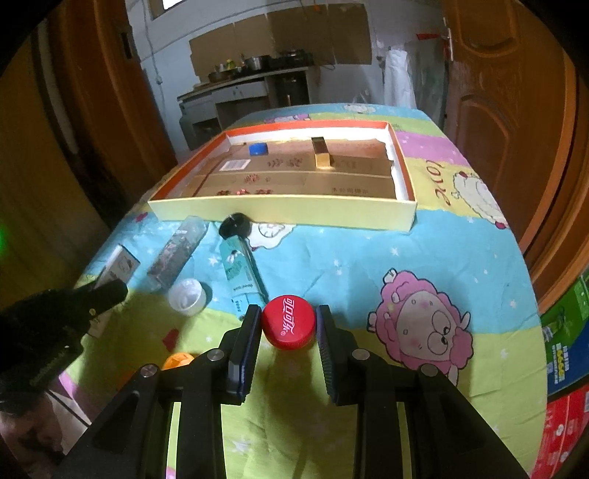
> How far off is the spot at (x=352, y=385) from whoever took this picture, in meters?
About 0.068 m from the camera.
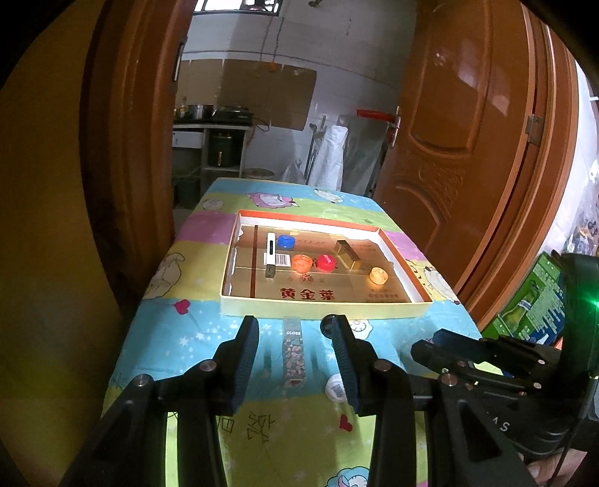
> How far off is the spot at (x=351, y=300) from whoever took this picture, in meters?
About 0.320 m from the camera.
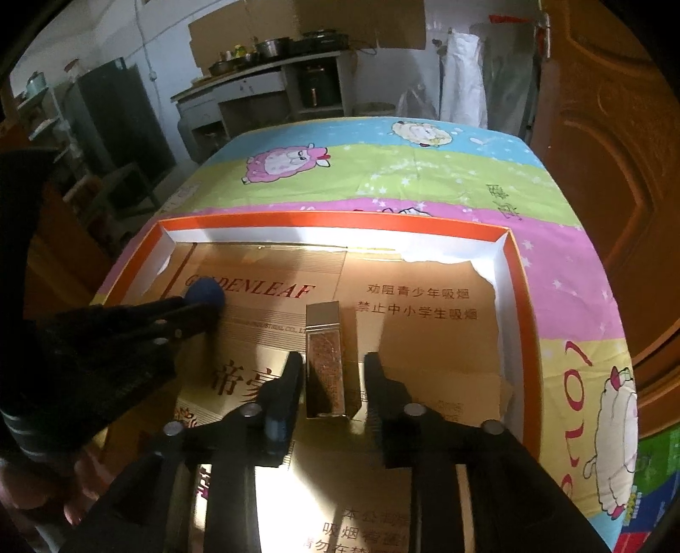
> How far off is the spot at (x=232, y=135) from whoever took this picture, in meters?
About 1.502 m from the camera.
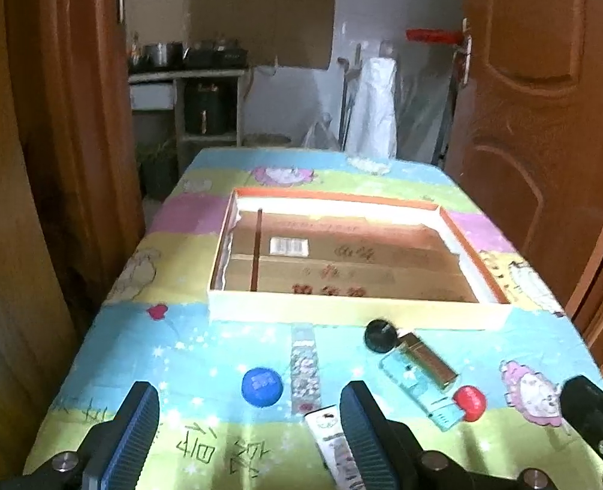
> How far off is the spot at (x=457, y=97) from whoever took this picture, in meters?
About 1.225 m from the camera.
